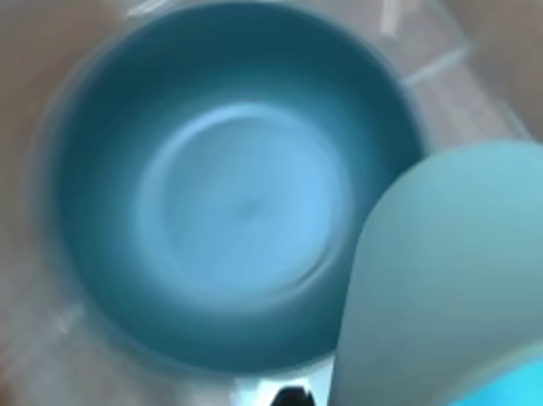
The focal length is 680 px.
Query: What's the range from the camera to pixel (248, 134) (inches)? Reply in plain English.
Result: The depth at pixel (248, 134) is 14.0 in.
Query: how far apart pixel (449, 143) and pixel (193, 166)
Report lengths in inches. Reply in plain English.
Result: The distance of pixel (449, 143) from pixel (193, 166) is about 5.7 in.
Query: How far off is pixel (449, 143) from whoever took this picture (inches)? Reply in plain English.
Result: The depth at pixel (449, 143) is 15.1 in.
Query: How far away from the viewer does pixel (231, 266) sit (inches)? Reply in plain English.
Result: In this image, the depth of pixel (231, 266) is roughly 13.7 in.
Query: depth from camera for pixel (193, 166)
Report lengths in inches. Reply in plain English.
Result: The distance from the camera to pixel (193, 166) is 14.0 in.
